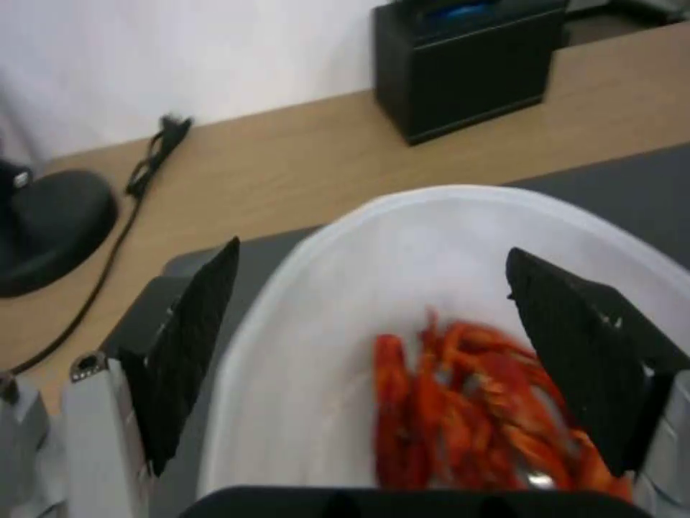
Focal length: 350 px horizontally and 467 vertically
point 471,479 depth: 0.191 meters
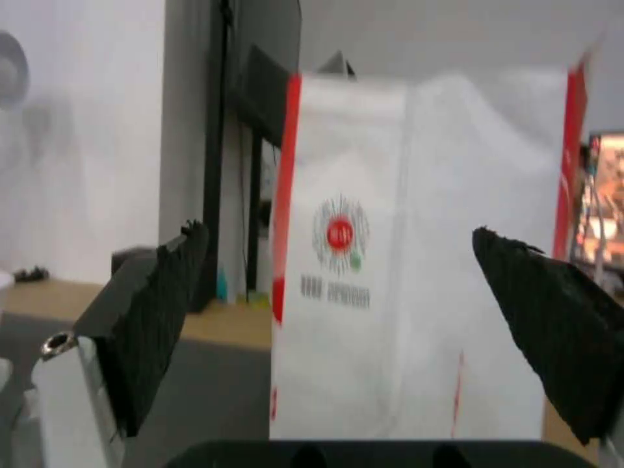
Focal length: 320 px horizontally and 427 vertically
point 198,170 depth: 1.049 meters
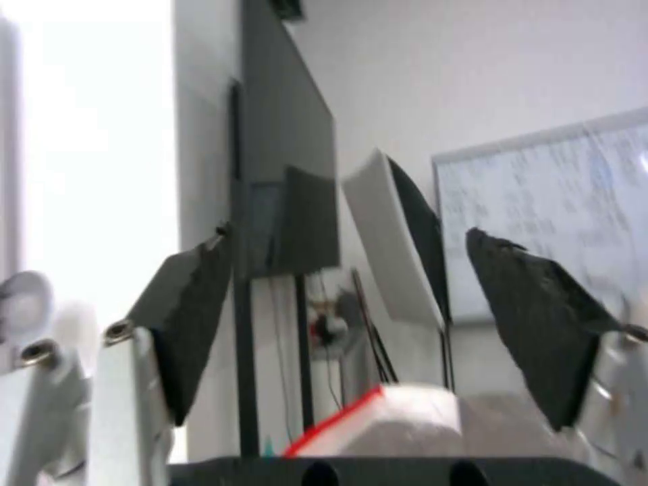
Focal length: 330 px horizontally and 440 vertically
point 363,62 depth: 3.073 meters
